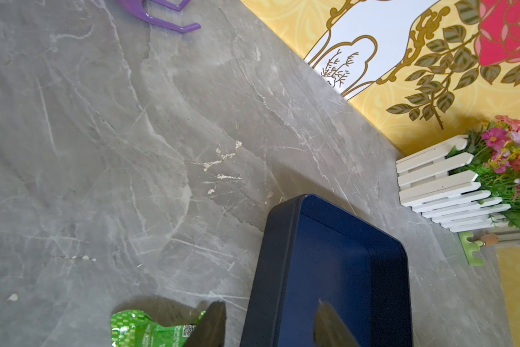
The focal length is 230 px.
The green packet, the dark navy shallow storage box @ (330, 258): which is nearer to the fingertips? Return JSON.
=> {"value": "green packet"}
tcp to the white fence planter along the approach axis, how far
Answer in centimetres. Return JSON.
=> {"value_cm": 28.3}
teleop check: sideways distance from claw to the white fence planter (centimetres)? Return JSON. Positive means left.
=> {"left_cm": -30.9}
